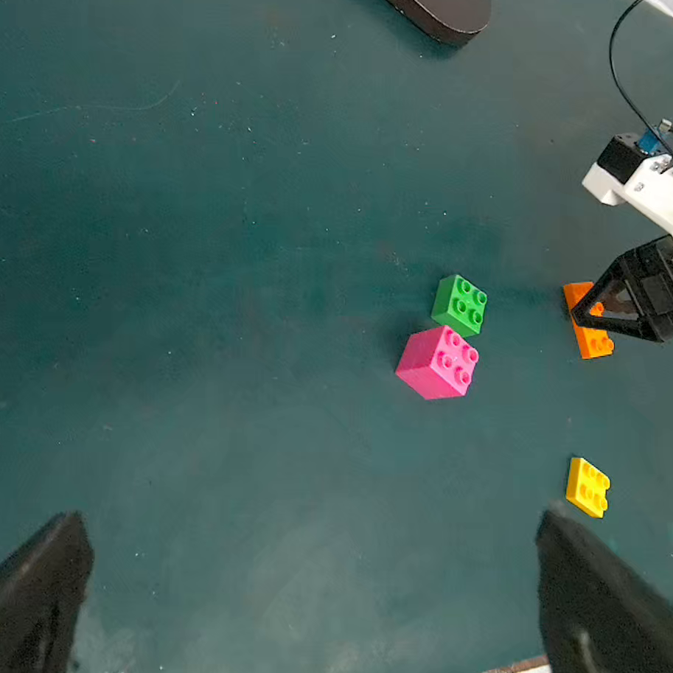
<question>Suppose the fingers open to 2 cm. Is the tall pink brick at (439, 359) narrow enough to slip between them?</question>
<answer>No.</answer>
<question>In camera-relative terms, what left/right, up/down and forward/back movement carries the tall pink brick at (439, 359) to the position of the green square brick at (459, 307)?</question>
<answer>Right: 2.4 cm, up: 2.7 cm, forward: 4.2 cm.</answer>
